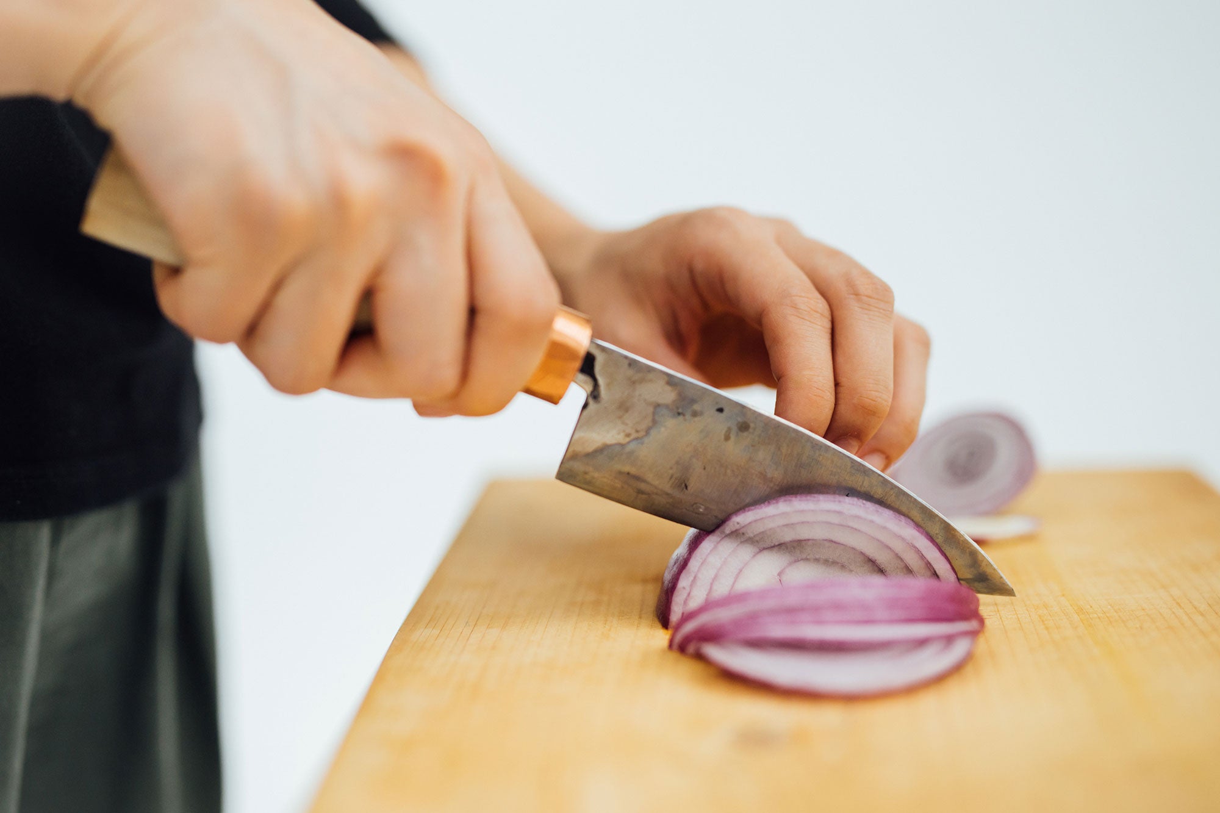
### How long would a straight line from the sliced onion piece seen at (833, 613) to the kitchen knife seen at (637, 421) be in inches? A rough figure will do.
~3 inches

### Tell me the distance from the viewpoint to pixel (62, 360). (in inches) A rough figure will do.
~14 inches

### At what distance from the camera does the kitchen knife appear in inches? A rough figure will do.
~13 inches

### How far does the camera sit from the sliced onion piece seen at (833, 613) in inches? A rough figure will do.
~11 inches

### What is the depth value of the halved red onion seen at (836, 635) in inches? A rough figure will do.
~11 inches

